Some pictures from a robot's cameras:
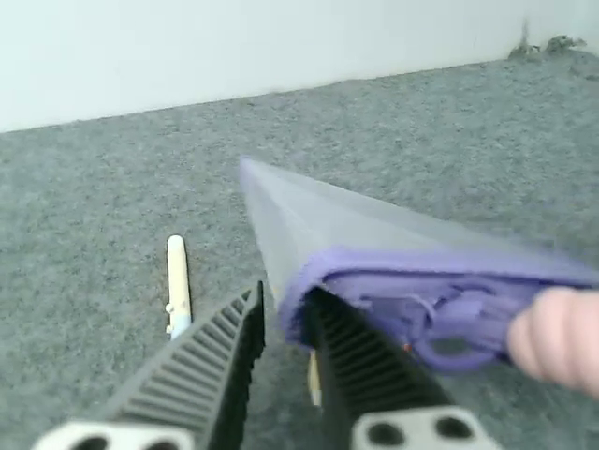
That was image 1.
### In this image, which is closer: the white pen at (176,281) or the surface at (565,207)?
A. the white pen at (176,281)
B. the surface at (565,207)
A.

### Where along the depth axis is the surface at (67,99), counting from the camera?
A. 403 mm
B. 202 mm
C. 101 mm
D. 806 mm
A.

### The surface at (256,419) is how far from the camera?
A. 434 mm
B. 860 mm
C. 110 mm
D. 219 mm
D.

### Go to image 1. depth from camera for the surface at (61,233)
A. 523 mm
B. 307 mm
B.

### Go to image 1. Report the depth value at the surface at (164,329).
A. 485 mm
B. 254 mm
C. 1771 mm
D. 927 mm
B.

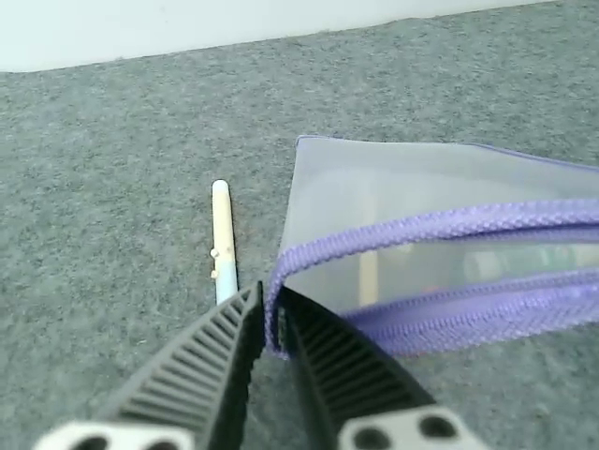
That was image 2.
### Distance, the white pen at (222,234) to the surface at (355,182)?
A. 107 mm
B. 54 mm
A.

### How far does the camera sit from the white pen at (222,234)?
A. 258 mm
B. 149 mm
A.

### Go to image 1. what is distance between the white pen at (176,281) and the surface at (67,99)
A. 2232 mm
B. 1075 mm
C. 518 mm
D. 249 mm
D.

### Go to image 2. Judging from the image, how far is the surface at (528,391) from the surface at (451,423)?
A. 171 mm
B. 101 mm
A.

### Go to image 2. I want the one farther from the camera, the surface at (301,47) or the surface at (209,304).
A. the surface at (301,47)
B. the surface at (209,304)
A.

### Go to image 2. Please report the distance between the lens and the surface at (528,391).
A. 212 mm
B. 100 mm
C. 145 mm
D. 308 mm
A.

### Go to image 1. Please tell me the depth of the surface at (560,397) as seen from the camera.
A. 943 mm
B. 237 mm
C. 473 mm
B.

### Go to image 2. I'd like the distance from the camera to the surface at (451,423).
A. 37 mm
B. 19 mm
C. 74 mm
C.

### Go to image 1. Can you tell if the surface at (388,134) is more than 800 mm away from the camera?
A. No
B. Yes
A.

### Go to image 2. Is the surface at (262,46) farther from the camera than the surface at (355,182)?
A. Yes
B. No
A.

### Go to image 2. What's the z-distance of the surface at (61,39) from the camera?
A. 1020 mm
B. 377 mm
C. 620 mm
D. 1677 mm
B.

